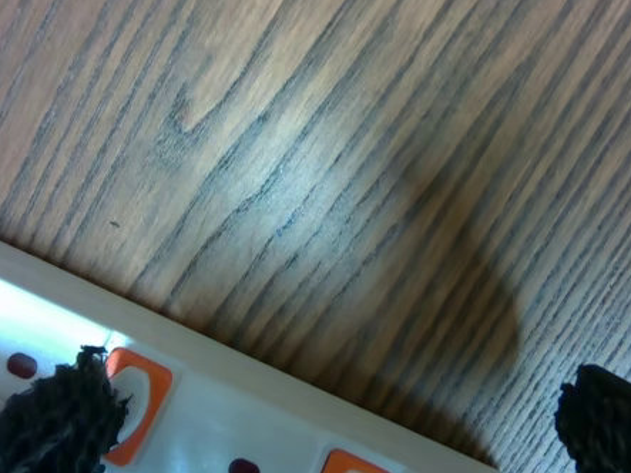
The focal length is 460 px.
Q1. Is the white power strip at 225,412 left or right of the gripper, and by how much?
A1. Roughly 2.7 cm left.

